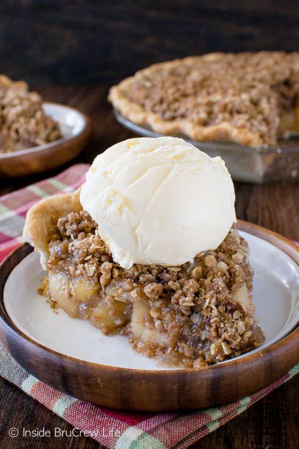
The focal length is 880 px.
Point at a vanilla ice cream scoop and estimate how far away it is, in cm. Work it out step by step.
Position in the image: (159, 201)
Endpoints: (81, 190), (234, 210)
Apparent size = sqrt((234 - 81)^2 + (210 - 190)^2) = 154 px
Physical size: about 7.0 cm
Distance from the camera = focal length * physical size / apparent size = 880 * 7.0 / 154 = 40.0 cm
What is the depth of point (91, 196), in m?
0.412
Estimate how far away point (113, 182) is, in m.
0.404
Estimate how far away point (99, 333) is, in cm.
42.0
